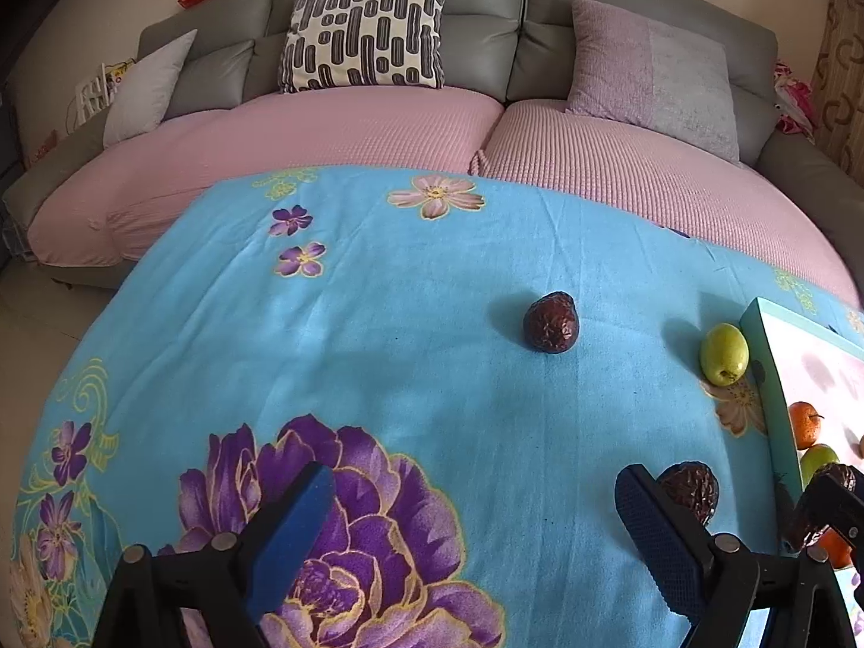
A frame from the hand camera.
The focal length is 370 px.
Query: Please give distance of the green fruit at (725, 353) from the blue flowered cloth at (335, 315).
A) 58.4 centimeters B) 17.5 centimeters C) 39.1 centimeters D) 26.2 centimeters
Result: D
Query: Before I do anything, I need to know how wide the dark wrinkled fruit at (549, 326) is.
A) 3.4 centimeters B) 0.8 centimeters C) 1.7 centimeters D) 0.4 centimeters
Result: A
